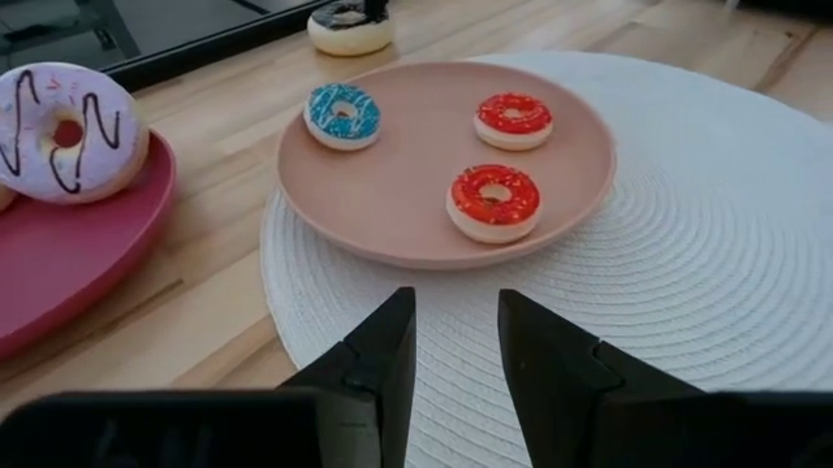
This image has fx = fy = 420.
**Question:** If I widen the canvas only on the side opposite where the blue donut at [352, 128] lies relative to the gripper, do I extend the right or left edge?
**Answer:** right

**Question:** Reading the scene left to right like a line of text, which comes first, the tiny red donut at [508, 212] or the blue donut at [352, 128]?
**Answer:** the blue donut

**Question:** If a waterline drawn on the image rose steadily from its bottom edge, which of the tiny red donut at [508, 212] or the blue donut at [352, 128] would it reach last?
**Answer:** the blue donut

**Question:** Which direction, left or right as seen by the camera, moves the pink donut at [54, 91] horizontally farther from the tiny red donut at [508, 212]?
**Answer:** left

